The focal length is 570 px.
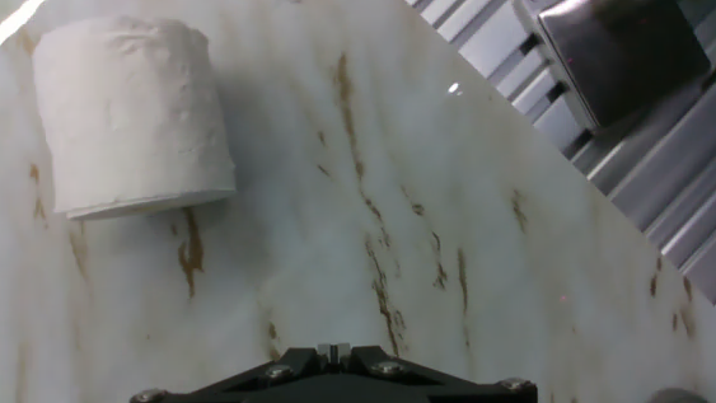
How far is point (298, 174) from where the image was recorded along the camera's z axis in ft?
1.406

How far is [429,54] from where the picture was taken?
0.439 meters

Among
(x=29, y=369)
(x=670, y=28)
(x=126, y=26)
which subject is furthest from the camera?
(x=670, y=28)

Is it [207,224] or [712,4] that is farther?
[712,4]

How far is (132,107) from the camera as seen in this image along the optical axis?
1.062ft

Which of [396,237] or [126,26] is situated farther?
[396,237]

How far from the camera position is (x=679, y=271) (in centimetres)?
44.7

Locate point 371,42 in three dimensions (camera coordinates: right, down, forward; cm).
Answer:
(1.1, -12.1, 43.7)

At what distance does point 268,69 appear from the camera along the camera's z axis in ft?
1.412

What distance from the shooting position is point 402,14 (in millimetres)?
439

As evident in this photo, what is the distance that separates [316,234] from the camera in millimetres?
428

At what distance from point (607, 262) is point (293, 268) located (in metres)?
0.237

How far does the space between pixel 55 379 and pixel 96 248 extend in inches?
3.81

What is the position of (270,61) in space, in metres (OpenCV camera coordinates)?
(-0.066, -0.105, 0.431)

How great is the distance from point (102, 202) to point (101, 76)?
0.071 metres

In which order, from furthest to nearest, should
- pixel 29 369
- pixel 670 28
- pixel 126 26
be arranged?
pixel 670 28, pixel 29 369, pixel 126 26

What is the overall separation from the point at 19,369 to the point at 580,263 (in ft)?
1.369

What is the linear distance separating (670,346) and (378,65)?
12.07 inches

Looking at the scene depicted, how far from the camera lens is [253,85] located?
0.429 metres

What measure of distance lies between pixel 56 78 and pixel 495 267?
0.321m

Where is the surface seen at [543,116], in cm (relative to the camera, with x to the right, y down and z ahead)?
(14.2, -6.5, 44.5)

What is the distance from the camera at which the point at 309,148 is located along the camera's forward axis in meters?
0.430

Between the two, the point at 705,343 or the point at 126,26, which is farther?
the point at 705,343
